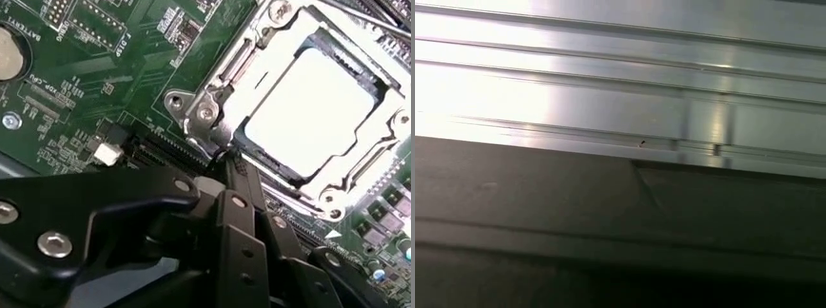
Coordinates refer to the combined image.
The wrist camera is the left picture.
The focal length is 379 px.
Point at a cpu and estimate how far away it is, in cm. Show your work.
Location: (309, 105)
Endpoints: (277, 160), (348, 73)
Size in the image = sqrt((348 - 277)^2 + (160 - 73)^2) = 112 px
True size ≈ 4.5 cm
Distance from the camera = focal length * true size / size in the image = 379 * 4.5 / 112 = 15.2 cm
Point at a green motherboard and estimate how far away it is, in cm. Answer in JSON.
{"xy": [123, 32], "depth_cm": 14.7}
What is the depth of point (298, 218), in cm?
19.0
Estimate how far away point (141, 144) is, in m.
0.162
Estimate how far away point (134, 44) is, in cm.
14.9
